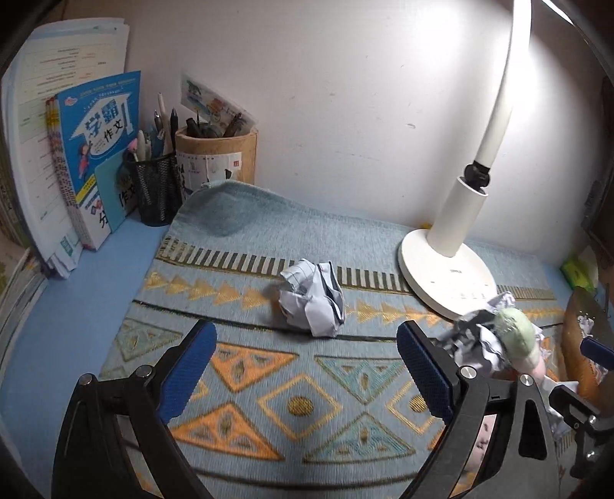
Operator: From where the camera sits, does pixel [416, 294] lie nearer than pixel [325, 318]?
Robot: No
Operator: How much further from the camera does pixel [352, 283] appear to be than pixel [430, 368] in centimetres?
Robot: 16.5
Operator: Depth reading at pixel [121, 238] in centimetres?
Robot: 24.0
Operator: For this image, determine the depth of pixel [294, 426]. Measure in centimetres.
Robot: 13.3
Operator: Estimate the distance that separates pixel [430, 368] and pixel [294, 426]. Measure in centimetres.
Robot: 11.0
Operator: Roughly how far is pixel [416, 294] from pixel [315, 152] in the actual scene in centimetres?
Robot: 20.6
